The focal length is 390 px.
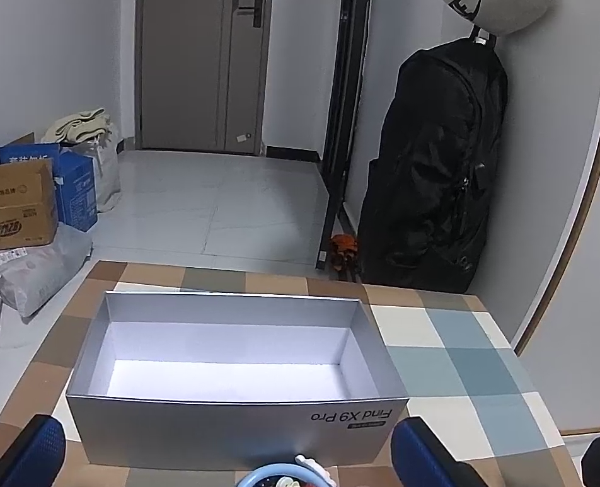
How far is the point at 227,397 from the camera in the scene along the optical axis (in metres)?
0.247

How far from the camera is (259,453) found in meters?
0.192

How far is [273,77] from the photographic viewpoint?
2.334 meters

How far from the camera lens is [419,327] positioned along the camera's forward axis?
36.7cm

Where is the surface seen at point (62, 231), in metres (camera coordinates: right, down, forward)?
(-0.729, -0.062, 1.049)

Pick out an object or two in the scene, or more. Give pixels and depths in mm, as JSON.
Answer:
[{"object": "silver box", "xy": [236, 382], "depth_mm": 261}, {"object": "checkered tablecloth", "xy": [466, 350], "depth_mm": 343}]

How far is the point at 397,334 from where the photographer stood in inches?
13.86

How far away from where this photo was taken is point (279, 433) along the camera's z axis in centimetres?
18.6

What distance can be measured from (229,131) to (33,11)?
5.003 ft

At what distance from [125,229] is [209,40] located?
4.910 ft

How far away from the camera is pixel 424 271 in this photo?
1.922 ft

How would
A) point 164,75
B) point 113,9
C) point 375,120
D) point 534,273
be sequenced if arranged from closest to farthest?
point 534,273 < point 375,120 < point 113,9 < point 164,75

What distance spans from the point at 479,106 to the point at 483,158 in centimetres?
7.6

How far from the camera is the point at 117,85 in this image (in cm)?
215.3

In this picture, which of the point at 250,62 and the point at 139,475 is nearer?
the point at 139,475

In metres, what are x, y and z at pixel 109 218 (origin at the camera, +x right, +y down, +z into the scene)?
(-0.756, -0.123, 1.433)

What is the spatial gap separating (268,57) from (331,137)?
2.149 feet

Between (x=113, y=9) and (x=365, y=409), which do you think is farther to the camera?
(x=113, y=9)
